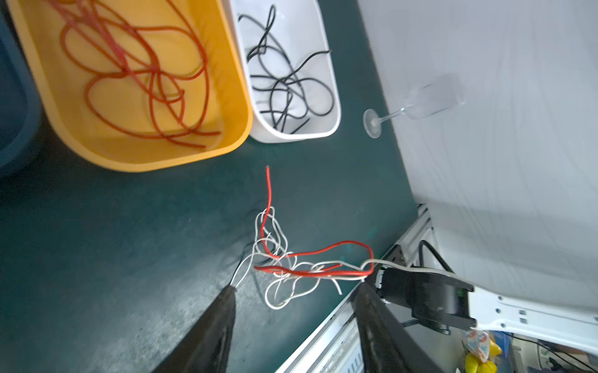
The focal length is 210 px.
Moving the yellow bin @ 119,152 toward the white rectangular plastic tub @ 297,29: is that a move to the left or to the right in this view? right
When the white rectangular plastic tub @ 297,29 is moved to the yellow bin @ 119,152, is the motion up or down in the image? down
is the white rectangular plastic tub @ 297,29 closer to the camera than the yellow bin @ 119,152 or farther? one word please farther
